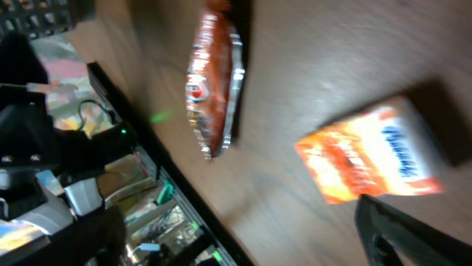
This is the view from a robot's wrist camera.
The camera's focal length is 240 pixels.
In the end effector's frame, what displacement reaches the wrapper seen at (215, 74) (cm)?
1.7 cm left, 2.8 cm up, 14.4 cm forward
